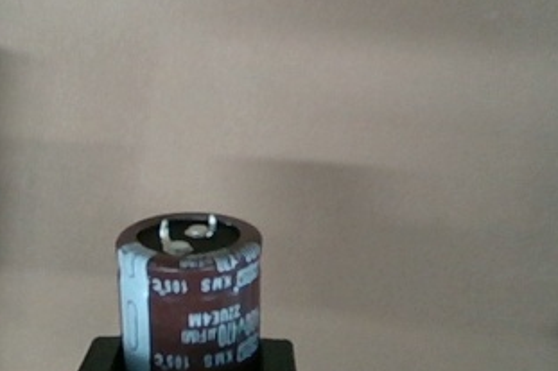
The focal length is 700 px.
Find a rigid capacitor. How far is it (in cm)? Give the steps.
Pixel: (189, 296)
Edges: (122, 340), (259, 340)
Span in the image = 259 - 122 = 137 px
Real span ~ 2.8 cm
Distance from the camera = focal length * real span / span in the image = 700 * 2.8 / 137 = 14.3 cm
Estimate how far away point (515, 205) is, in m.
0.210
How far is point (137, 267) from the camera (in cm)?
13.6
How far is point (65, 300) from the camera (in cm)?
24.2
